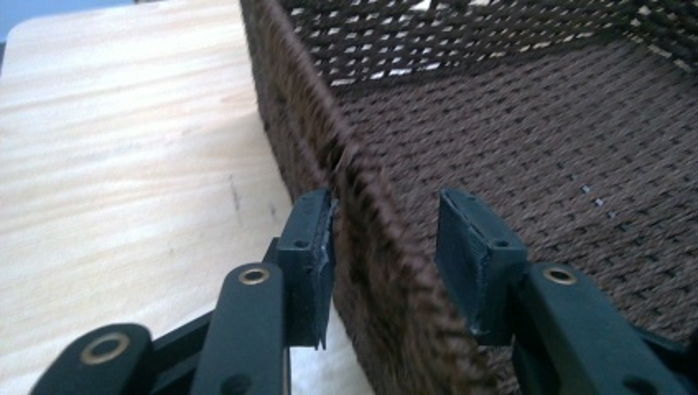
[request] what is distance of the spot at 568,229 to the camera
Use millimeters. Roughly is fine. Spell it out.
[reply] Two hundred twenty-two millimetres
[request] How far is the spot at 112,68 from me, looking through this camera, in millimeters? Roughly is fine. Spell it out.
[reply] Three hundred five millimetres
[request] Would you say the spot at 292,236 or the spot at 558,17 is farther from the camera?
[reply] The spot at 558,17
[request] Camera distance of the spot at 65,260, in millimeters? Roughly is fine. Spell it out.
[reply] Two hundred three millimetres
